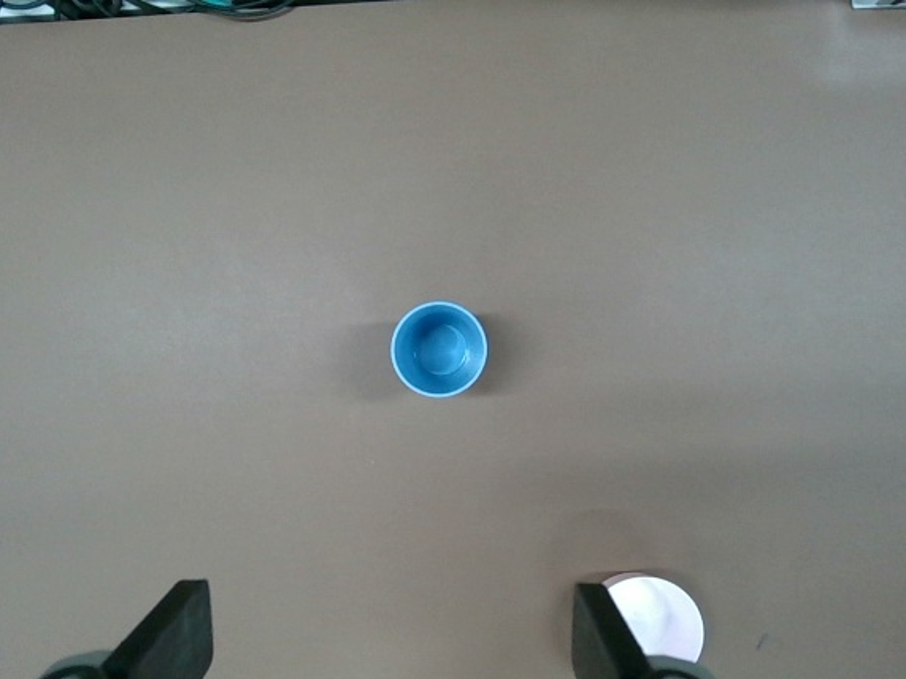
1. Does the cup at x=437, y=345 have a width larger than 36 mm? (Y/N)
Y.
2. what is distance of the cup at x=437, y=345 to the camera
It's about 0.616 m away.
